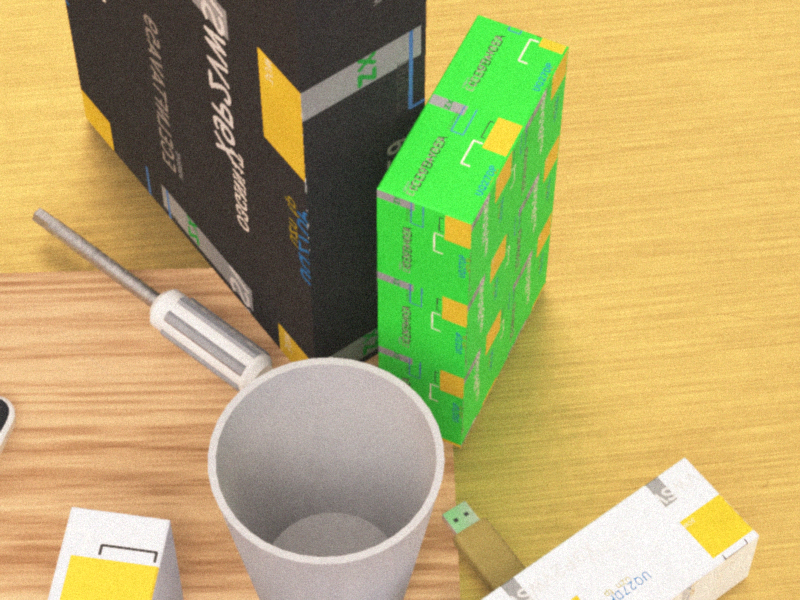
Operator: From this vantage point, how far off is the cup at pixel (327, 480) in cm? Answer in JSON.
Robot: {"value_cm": 96.9}
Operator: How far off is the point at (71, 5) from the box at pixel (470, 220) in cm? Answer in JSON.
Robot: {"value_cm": 25.8}
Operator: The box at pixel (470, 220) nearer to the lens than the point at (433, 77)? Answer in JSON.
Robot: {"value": true}
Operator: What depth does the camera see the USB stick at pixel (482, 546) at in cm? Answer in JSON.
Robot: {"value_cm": 97.2}
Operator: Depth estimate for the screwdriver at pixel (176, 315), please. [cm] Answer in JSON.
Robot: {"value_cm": 102.2}
